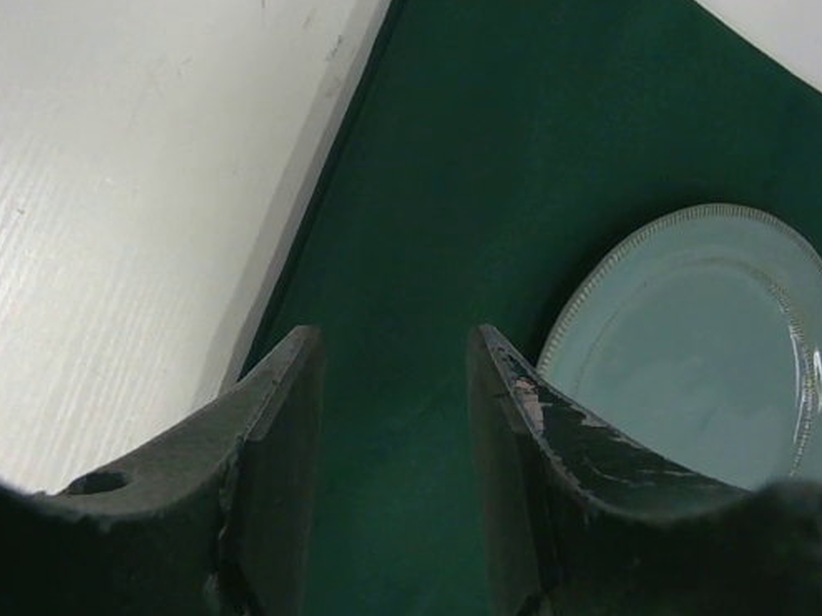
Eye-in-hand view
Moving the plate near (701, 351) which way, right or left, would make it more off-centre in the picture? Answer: right
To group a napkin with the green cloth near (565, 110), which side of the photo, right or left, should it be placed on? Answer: right
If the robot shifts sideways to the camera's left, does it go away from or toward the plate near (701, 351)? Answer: away from
